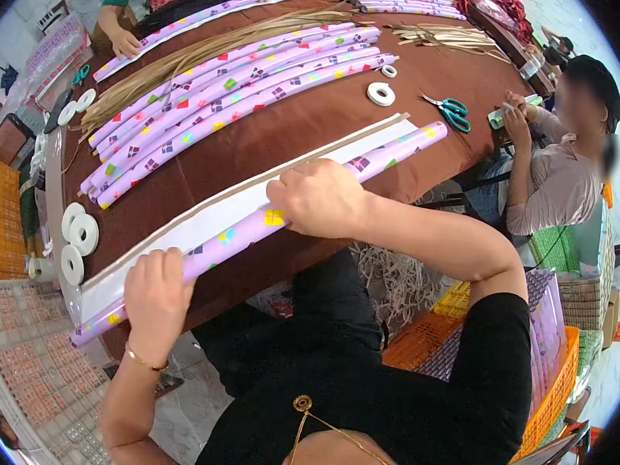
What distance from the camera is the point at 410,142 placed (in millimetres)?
295

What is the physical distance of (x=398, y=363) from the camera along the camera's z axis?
891mm

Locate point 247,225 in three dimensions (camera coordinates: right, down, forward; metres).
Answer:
(-0.067, -0.007, 0.250)

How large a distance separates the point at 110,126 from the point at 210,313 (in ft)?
1.422

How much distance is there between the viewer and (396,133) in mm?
369

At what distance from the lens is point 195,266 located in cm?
23.8

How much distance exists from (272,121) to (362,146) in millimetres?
165

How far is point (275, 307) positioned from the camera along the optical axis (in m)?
0.587

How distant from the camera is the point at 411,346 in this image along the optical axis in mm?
966

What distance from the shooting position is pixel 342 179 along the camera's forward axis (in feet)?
0.813

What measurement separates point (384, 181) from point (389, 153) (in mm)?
109

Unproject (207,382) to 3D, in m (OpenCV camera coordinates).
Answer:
(-0.503, 0.760, 0.939)

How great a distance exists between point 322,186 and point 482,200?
0.742m

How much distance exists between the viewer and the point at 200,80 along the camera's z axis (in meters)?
0.356

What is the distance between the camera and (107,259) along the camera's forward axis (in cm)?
31.8

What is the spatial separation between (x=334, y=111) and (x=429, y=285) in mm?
1127

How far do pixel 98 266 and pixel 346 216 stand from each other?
1.474 feet

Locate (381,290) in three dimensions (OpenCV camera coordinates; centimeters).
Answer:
(36.8, 29.1, 114.7)
